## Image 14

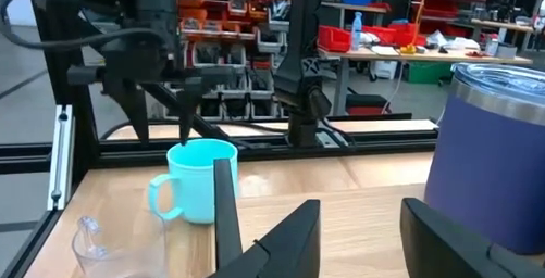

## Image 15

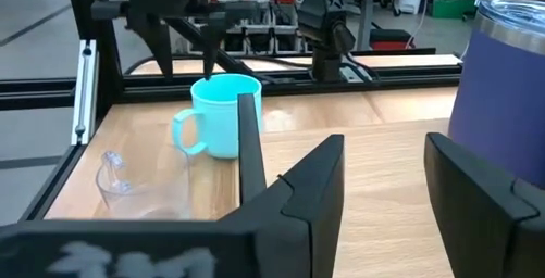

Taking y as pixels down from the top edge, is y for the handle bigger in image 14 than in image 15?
yes

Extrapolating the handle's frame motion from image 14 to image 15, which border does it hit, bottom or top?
top

